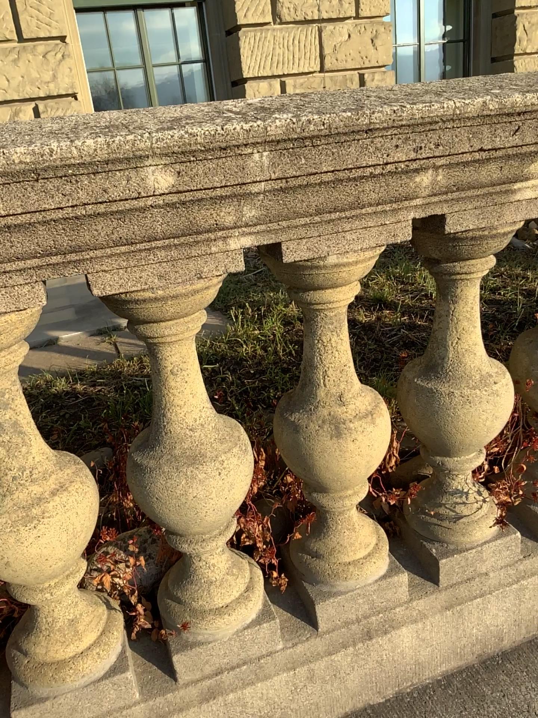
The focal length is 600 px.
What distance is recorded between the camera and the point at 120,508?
3.74ft

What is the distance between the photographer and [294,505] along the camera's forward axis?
122 centimetres

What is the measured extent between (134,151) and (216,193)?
0.11m

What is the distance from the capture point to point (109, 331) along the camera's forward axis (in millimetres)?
2365

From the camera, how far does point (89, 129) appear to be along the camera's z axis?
640 millimetres

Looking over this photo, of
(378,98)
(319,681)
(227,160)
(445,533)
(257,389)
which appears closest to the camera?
(227,160)

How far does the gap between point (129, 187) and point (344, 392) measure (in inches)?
19.5

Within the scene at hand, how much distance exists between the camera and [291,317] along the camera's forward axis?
2162 mm

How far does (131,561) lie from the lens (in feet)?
3.61

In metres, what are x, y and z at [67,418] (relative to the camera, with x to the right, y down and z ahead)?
(-0.57, 0.19, 1.69)

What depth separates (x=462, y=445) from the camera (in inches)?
42.3

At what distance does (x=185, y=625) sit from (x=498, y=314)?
1531 millimetres

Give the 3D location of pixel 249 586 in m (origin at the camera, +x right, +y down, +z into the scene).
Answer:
(-0.03, 0.41, 1.03)

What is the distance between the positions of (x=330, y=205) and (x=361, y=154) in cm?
8

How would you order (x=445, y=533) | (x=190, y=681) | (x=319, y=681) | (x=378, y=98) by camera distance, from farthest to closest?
(x=445, y=533) → (x=319, y=681) → (x=190, y=681) → (x=378, y=98)

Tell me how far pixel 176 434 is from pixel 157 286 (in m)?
0.24

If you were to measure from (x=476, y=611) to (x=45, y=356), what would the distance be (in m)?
1.68

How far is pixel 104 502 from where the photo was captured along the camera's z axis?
1099mm

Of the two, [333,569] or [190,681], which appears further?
[333,569]

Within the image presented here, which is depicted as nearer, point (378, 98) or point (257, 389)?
point (378, 98)

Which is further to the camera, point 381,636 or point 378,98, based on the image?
point 381,636

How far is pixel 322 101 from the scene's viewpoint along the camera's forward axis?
0.69 meters

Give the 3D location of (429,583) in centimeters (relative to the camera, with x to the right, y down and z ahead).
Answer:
(31, 44, 113)
